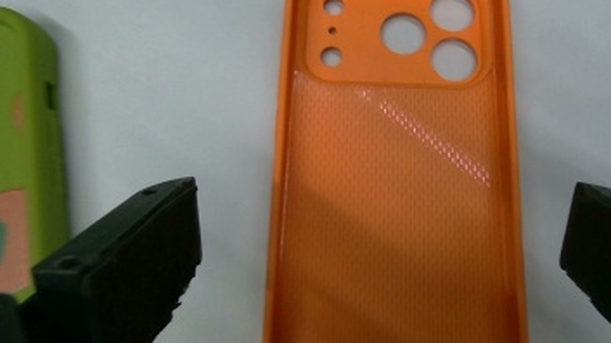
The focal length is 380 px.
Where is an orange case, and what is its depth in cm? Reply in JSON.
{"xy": [395, 181], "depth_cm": 12.1}
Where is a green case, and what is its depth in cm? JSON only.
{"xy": [16, 144], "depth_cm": 11.5}
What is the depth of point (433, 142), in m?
0.123
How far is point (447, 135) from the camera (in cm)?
12.3
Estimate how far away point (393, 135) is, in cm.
12.4
